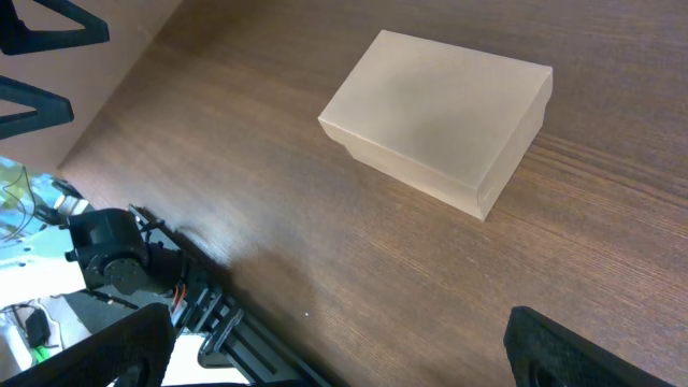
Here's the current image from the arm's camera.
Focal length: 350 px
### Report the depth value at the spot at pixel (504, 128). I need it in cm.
I'd say 30.7 cm.

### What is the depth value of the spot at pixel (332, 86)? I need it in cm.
It's about 55.4 cm away.

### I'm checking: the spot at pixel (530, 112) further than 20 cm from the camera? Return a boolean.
True

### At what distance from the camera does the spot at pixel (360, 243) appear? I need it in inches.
About 17.1 in.

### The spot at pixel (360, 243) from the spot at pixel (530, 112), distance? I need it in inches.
9.2 in or so.

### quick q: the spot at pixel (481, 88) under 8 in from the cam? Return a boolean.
False

